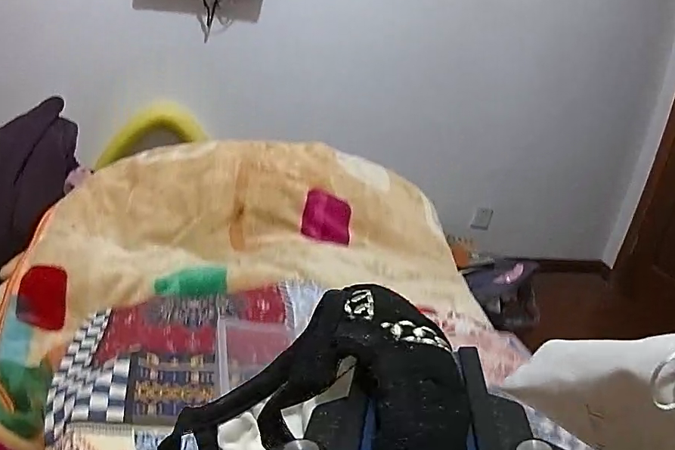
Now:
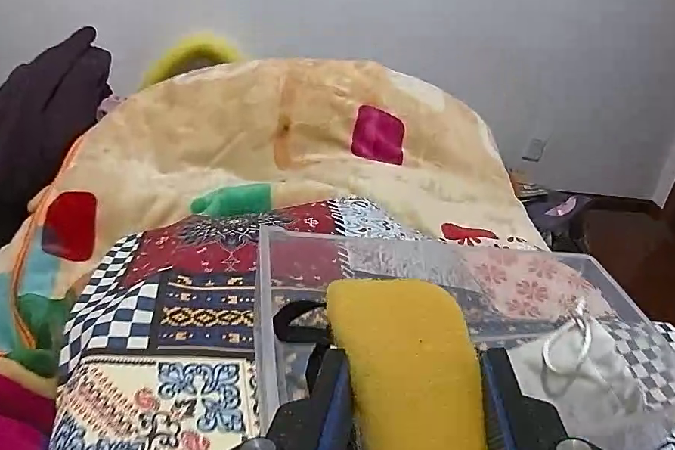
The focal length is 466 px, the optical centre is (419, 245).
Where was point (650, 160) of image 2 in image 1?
[597, 222]
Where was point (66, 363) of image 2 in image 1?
[51, 429]
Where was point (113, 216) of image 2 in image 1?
[82, 291]
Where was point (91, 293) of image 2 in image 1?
[68, 366]
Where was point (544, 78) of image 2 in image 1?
[491, 148]
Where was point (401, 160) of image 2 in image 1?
[348, 241]
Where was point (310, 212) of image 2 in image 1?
[262, 296]
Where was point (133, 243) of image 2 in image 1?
[103, 320]
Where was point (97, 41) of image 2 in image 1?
[64, 112]
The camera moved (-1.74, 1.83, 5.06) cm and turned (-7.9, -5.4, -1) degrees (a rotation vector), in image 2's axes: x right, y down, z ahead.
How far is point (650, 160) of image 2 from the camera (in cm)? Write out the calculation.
In image 1: (597, 222)
Lens distortion: too large to triangulate
Depth by eye ≈ 209.4 cm
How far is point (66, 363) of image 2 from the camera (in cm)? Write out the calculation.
In image 1: (51, 429)
Lens distortion: too large to triangulate
Depth by eye ≈ 24.1 cm
